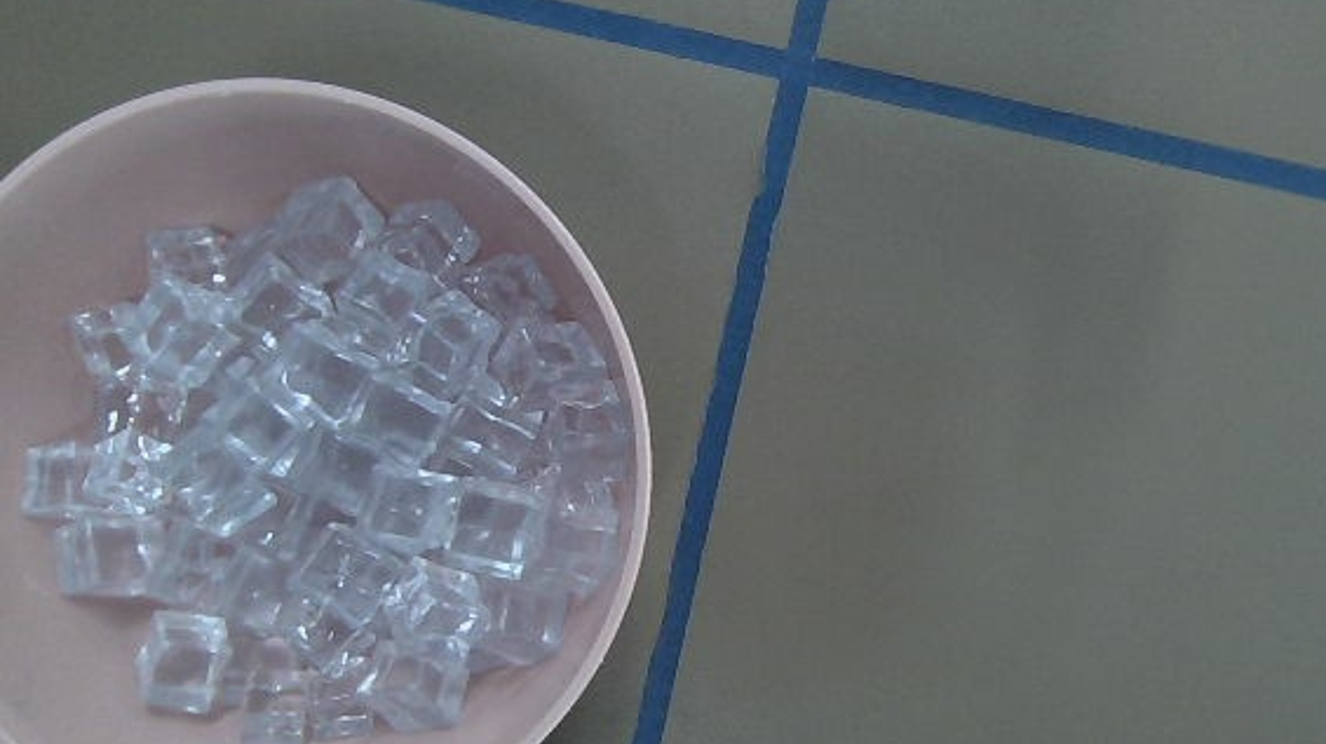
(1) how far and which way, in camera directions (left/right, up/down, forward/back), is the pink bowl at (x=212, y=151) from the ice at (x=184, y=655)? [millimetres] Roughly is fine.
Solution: 23 mm to the right / 146 mm up / 29 mm back
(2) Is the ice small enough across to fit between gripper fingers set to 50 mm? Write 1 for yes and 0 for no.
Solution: 1
